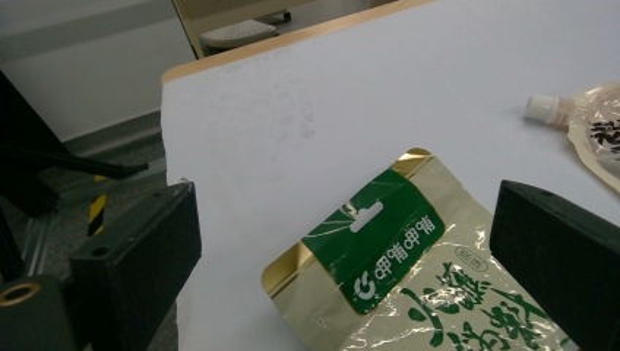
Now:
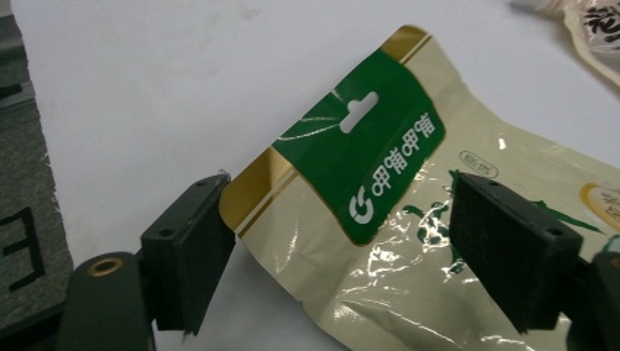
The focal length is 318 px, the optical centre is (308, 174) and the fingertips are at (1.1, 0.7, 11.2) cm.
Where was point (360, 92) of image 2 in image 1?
[368, 202]
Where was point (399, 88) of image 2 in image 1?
[403, 197]
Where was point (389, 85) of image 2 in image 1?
[394, 196]
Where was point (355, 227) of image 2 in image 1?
[358, 301]
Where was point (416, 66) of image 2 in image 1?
[419, 179]
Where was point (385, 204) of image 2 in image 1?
[385, 285]
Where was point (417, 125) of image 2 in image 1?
[418, 224]
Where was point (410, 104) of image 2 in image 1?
[412, 209]
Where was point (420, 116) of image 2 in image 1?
[421, 218]
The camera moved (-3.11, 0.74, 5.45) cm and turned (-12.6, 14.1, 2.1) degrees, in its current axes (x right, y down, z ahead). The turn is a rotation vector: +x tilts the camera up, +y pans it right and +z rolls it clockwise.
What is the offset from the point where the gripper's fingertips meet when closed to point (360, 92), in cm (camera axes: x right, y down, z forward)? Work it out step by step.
Match in image 1: (368, 202)
Lens distortion: small
Corrected for the turn = (368, 202) rotated by (12.6, -14.1, -2.1) degrees = (289, 131)
Parallax in x = 289 - 360 = -71 px
Pixels from centre = 289 - 308 = -19 px
Depth = (focal length * move right - pixels from centre * move ahead) / parallax = (318 * (-3.11) - (-19) * 5.45) / (-71) = (-988.98 - (-103.55)) / (-71) = -885.43 / (-71) = 12.5 cm
Right of the camera = (x - centre x) * depth / focal length = (360 - 308) * 12.5 / 318 = 2.0 cm
Down from the camera = (y - centre y) * depth / focal length = (92 - 174) * 12.5 / 318 = -3.2 cm
Offset = (right, down, depth) - fingertips = (2.0, -3.2, 12.5) - (1.1, 0.7, 11.2) = (0.9, -3.9, 1.3) cm
Between the fingers? no
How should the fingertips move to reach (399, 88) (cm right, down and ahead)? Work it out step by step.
Match in image 1: (403, 197)
Lens distortion: small
Corrected for the turn = (403, 197) rotated by (12.6, -14.1, -2.1) degrees = (322, 125)
Parallax in x = 322 - 399 = -77 px
Pixels from centre = 322 - 308 = 14 px
Depth = (focal length * move right - pixels from centre * move ahead) / parallax = (318 * (-3.11) - 14 * 5.45) / (-77) = (-988.98 - 76.3) / (-77) = -1065.28 / (-77) = 13.8 cm
Right of the camera = (x - centre x) * depth / focal length = (399 - 308) * 13.8 / 318 = 3.9 cm
Down from the camera = (y - centre y) * depth / focal length = (88 - 174) * 13.8 / 318 = -3.7 cm
Offset = (right, down, depth) - fingertips = (3.9, -3.7, 13.8) - (1.1, 0.7, 11.2) = (2.8, -4.4, 2.6) cm
Between the fingers? no
